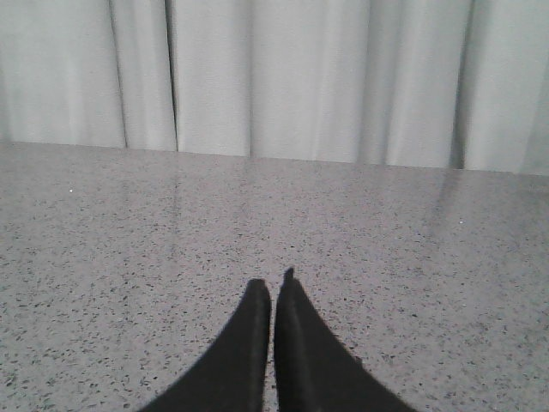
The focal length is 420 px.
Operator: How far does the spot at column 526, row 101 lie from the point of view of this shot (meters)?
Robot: around 0.579 m
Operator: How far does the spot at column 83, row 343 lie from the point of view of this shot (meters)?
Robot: around 0.240 m
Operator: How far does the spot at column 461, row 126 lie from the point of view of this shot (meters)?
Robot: around 0.621 m
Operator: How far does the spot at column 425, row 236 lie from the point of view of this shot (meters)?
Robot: around 0.396 m
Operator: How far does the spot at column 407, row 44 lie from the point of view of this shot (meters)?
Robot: around 0.575 m
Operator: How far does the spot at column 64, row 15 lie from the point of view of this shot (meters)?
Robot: around 0.558 m
